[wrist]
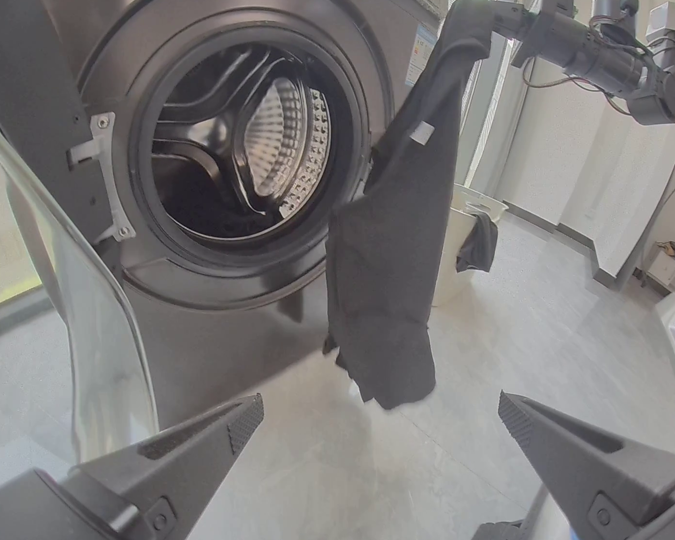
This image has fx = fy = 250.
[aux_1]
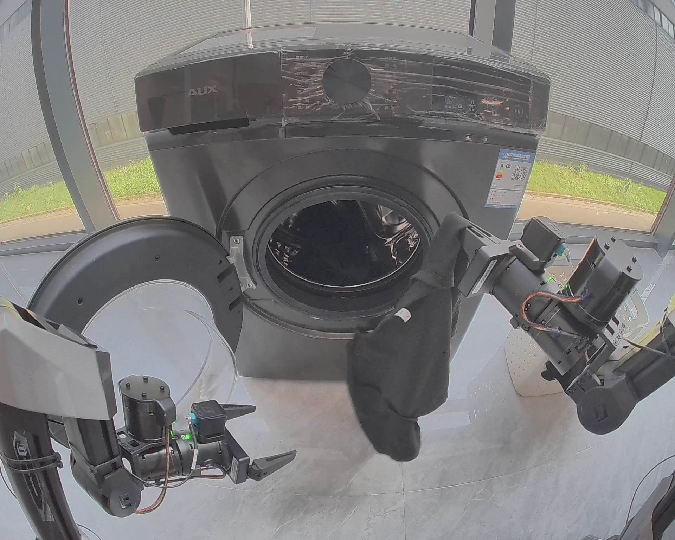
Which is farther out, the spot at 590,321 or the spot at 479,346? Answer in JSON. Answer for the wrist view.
{"result": "spot at 590,321"}

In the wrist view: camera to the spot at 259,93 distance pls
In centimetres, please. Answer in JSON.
{"result_cm": 47.4}

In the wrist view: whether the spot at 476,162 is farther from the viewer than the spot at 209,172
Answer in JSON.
{"result": true}

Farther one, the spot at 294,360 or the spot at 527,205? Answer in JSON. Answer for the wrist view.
{"result": "spot at 527,205"}

